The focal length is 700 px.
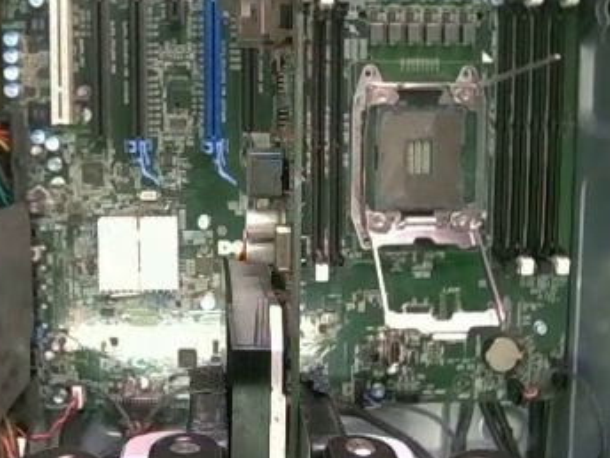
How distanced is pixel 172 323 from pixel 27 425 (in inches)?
3.69

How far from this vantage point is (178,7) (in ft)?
1.191

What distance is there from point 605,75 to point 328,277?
18.5 cm

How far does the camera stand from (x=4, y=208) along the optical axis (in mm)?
315

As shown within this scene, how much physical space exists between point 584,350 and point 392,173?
0.147 m

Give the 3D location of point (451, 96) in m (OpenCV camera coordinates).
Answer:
(0.081, -0.074, 0.395)

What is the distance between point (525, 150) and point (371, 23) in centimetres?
11.3

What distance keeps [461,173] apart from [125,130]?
0.625ft

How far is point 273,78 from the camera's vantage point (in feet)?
1.254

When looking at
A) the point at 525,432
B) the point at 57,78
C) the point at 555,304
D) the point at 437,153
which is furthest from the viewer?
the point at 525,432

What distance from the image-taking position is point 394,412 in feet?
1.399

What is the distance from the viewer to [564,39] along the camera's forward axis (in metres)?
0.399

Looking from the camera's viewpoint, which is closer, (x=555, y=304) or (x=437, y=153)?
(x=437, y=153)

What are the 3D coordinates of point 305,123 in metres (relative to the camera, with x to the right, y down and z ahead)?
(0.000, -0.059, 0.389)

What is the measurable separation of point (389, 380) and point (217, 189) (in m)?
0.150

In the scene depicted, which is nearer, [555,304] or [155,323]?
[155,323]

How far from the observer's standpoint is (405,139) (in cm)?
39.7

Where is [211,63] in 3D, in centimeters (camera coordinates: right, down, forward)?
(-5.0, -9.0, 36.9)

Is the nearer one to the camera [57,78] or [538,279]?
[57,78]

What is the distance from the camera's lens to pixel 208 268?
393 mm

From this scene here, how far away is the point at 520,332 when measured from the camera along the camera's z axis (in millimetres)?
427

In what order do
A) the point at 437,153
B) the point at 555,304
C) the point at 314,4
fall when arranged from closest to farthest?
the point at 314,4
the point at 437,153
the point at 555,304

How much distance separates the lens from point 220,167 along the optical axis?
0.376m
